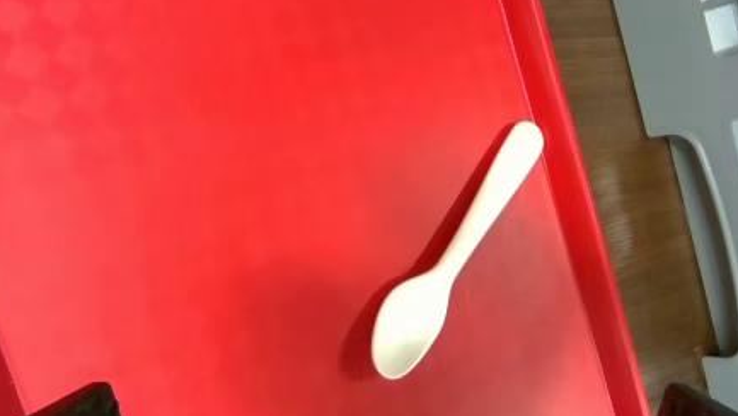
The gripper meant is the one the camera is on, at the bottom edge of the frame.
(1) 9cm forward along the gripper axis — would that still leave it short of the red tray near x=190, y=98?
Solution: yes
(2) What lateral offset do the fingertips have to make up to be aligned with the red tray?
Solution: left by 8.6cm
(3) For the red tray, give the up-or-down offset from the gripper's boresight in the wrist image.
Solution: up by 1.4cm
